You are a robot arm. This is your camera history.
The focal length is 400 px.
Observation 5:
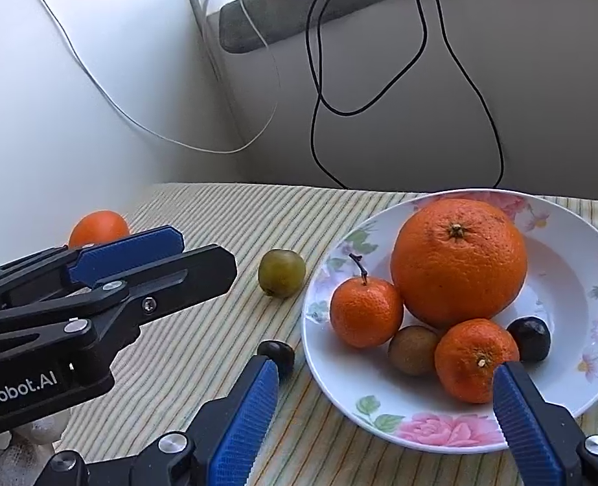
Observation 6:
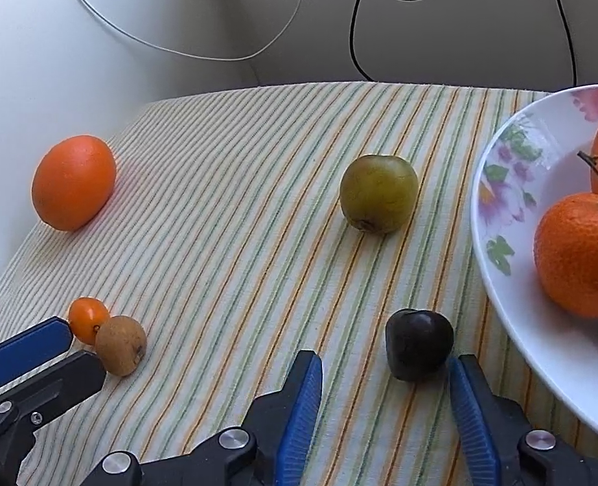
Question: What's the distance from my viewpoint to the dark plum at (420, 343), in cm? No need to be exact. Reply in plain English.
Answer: Somewhere near 11cm.

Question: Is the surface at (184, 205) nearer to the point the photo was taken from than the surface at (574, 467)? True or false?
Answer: False

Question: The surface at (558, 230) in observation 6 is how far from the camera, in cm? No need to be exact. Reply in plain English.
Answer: Roughly 9cm from the viewpoint.

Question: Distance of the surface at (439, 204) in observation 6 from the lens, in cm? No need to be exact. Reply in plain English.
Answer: Its depth is about 17cm.

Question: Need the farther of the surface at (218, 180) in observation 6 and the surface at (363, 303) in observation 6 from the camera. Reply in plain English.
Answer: My answer is the surface at (218, 180) in observation 6.

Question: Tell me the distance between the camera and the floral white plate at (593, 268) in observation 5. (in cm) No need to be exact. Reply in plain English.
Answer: Roughly 17cm from the viewpoint.

